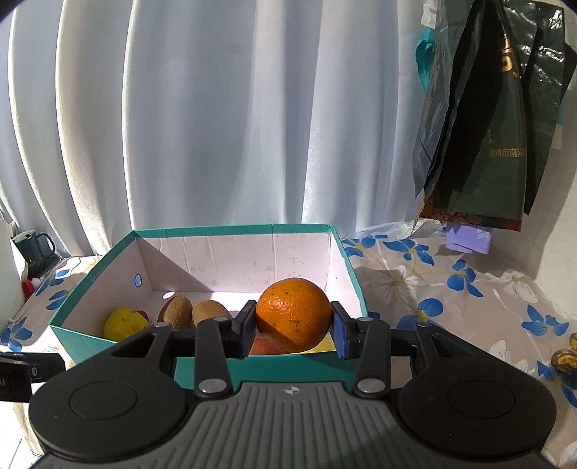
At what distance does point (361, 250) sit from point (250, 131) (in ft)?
0.970

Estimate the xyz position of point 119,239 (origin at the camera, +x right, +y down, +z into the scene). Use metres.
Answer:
(-0.353, -0.007, 0.474)

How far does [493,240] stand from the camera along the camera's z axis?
0.477 metres

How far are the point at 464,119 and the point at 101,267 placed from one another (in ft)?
1.572

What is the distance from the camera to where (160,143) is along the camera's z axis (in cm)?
40.1

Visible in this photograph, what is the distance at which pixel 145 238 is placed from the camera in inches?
13.53

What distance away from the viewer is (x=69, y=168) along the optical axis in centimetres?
36.5

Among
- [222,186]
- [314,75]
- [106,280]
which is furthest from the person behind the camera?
[222,186]

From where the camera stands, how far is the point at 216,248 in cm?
35.5

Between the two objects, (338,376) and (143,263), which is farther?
(143,263)

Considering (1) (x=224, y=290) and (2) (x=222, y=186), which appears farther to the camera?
(2) (x=222, y=186)

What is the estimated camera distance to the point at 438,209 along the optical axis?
36.7cm

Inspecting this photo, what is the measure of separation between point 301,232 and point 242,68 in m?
0.299

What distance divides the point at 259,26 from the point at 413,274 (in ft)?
1.632

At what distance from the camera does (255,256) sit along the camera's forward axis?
363 millimetres

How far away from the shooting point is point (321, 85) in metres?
0.411

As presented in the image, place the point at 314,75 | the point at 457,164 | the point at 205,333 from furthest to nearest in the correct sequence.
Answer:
the point at 314,75 → the point at 457,164 → the point at 205,333

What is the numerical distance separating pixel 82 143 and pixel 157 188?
181 millimetres

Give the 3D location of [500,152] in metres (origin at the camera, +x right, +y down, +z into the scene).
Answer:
(0.251, -0.108, 0.237)

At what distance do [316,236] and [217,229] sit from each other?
129 millimetres

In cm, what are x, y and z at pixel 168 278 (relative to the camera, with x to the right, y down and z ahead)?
(-18.7, 5.4, 37.7)

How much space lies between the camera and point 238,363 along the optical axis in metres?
0.163

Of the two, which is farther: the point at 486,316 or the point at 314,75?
the point at 314,75
